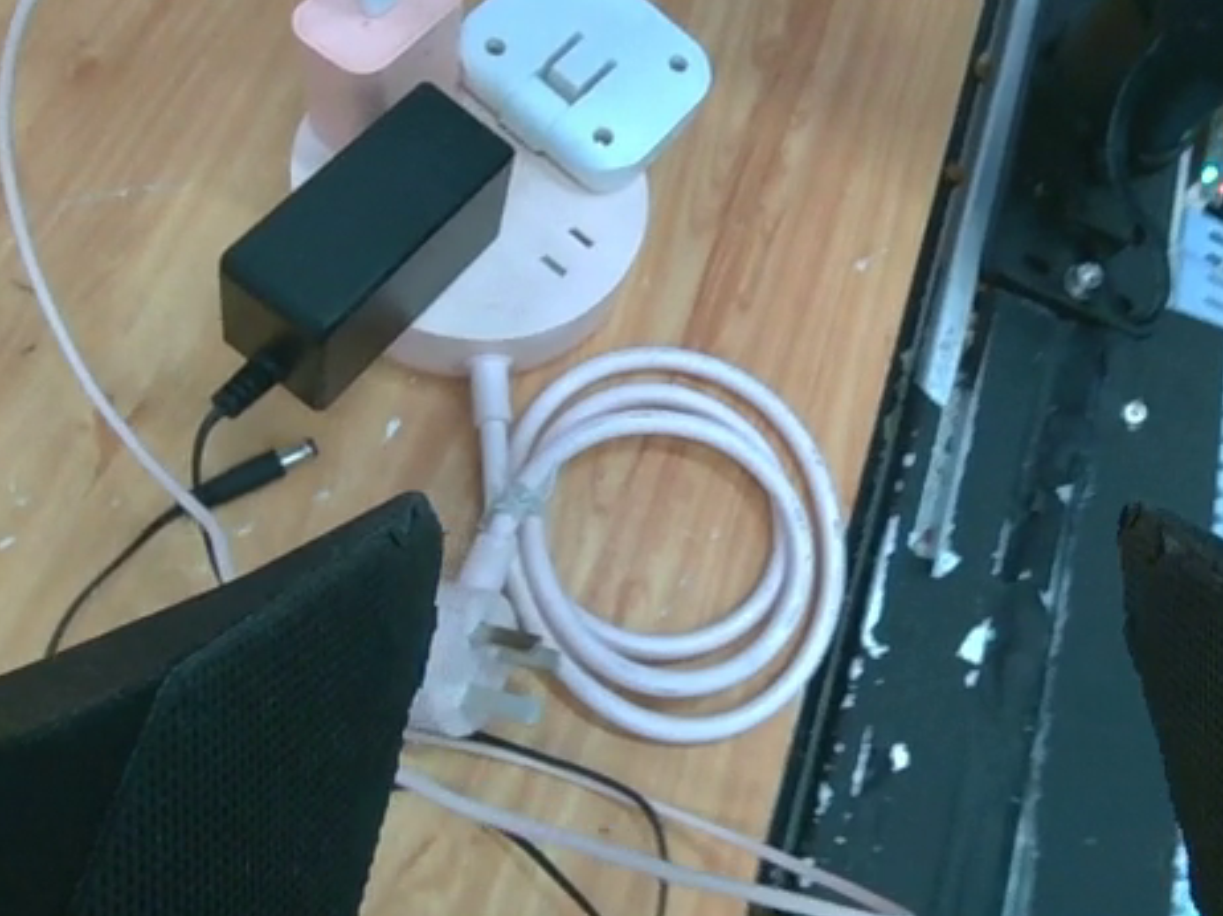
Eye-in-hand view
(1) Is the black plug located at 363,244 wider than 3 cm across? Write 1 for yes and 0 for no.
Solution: 1
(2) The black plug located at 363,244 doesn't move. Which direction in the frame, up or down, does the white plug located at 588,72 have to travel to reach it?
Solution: down
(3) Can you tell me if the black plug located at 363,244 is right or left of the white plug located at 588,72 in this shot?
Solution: left
